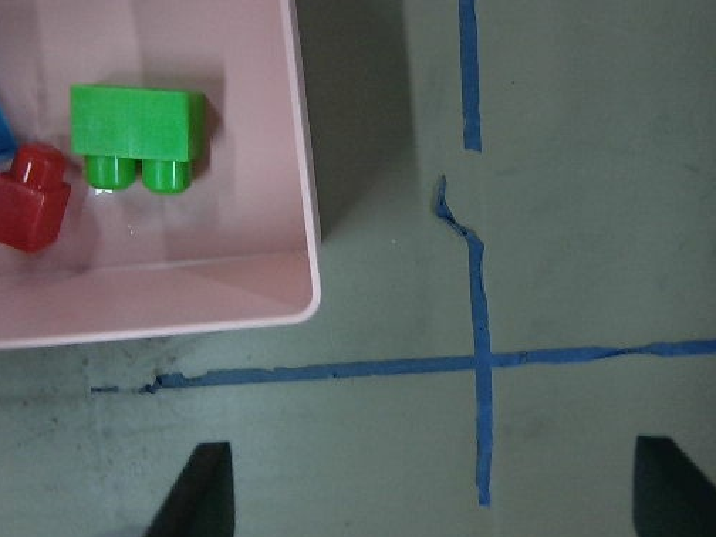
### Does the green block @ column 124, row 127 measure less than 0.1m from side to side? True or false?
True

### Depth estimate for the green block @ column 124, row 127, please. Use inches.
Roughly 14.0in

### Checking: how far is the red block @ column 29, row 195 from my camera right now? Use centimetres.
Roughly 36.9cm

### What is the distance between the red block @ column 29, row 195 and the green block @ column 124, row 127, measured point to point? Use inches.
Roughly 2.8in

